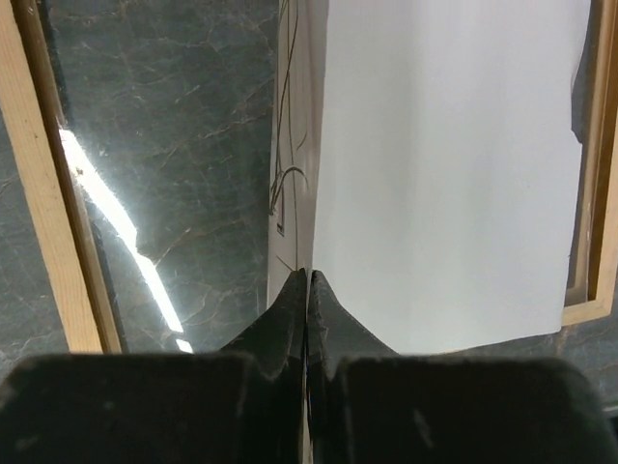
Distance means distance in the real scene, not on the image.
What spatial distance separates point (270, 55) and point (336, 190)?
0.255 feet

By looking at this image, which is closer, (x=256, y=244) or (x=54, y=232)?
(x=54, y=232)

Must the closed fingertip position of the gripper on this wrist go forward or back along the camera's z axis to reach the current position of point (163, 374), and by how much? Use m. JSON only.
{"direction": "back", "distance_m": 0.116}

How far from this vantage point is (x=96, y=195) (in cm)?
20.9

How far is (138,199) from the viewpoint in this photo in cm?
21.4

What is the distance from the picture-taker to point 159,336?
0.773 ft

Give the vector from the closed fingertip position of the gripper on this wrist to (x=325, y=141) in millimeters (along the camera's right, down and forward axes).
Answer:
(10, -65, 72)

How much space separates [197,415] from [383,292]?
9.05 inches

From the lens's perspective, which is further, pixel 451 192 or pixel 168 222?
pixel 451 192

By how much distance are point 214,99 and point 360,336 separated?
0.163 metres

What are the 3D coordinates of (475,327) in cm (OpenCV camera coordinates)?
(11.2, 6.4, 27.8)

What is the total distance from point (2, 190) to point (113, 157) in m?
0.053

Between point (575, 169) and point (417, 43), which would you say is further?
point (575, 169)

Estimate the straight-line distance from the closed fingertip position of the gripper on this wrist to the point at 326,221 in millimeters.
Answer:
87

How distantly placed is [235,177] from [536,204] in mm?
190

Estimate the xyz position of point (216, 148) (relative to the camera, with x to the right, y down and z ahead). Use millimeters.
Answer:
(-48, -43, 217)

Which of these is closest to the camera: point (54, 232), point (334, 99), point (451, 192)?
point (54, 232)

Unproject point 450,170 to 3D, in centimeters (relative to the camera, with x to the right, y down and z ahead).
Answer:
(8.3, -3.6, 24.5)

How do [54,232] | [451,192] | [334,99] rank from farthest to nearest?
[451,192] → [334,99] → [54,232]

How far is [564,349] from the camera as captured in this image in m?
0.312

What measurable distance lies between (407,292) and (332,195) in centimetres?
8.0

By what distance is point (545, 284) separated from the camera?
28.1cm

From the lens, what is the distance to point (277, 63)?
214 mm

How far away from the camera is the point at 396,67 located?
8.76 inches

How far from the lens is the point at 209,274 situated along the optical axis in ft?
0.765

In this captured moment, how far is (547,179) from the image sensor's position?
0.262m

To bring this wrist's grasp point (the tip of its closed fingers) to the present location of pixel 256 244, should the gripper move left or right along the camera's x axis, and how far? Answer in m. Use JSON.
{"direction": "left", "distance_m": 0.029}
